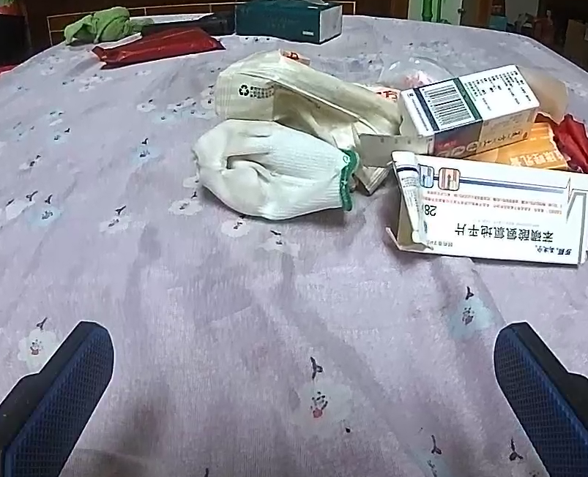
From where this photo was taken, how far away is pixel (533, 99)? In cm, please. Approximately 22.2 cm
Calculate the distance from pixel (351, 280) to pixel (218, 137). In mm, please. Approximately 112 mm
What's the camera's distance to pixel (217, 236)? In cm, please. Approximately 25.0 cm
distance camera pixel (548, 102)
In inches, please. Approximately 9.3 in
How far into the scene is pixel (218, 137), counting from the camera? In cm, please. Approximately 25.3 cm
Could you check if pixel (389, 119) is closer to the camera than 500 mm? Yes
